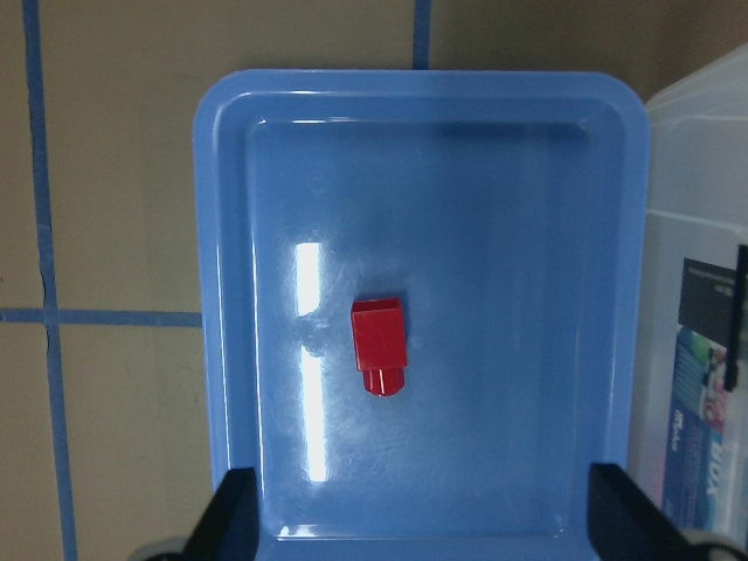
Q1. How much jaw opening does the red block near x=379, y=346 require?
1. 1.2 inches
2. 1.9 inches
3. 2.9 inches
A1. 1

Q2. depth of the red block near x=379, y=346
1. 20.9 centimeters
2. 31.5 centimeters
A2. 2

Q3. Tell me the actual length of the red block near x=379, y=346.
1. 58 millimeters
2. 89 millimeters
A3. 1

